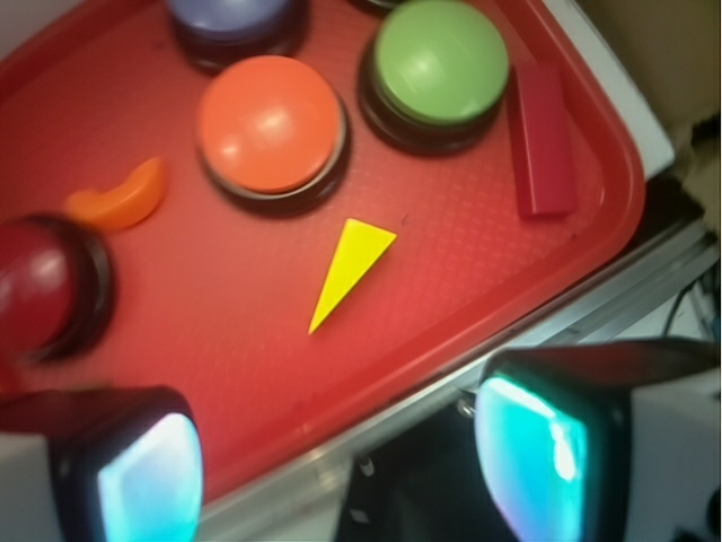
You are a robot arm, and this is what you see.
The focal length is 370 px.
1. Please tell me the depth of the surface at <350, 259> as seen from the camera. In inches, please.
That's 7.5 in.
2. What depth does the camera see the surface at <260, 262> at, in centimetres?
Approximately 21.4 cm.
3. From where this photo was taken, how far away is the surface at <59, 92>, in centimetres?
I'd say 21.7 cm.
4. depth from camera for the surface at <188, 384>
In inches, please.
Somewhere near 8.2 in.
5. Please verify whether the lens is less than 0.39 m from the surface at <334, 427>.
yes
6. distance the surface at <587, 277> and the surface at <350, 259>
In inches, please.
It comes to 5.4 in.
